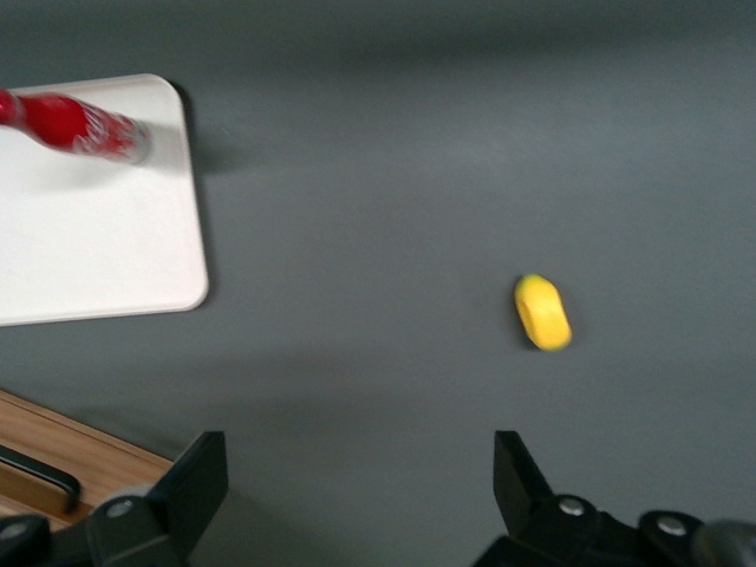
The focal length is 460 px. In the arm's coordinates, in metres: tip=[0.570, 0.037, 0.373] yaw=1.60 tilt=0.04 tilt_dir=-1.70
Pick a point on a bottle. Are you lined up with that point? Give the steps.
Bottle: at (59, 121)
Going straight down, the gripper lands at: (390, 290)
Offset right in the image ≈ -0.278 m
Offset up in the image ≈ 0.170 m
Image right, in the arm's axes = (cos(yaw), sin(yaw)) = (cos(1.60), sin(1.60)) = (-0.029, 1.000)
Image up, in the arm's axes = (-sin(yaw), cos(yaw)) = (-1.000, -0.029)
Move = offset right * image right + offset up * image up = -0.278 * (-0.029, 1.000) + 0.170 * (-1.000, -0.029) = (-0.162, -0.283) m
Goal = tip + move = (0.570, 0.037) + (-0.162, -0.283) = (0.408, -0.246) m
Length of the move = sqrt((-0.162)^2 + (-0.283)^2) = 0.326 m
Lined up (within 0.02 m)? 0.326 >= 0.02, so no
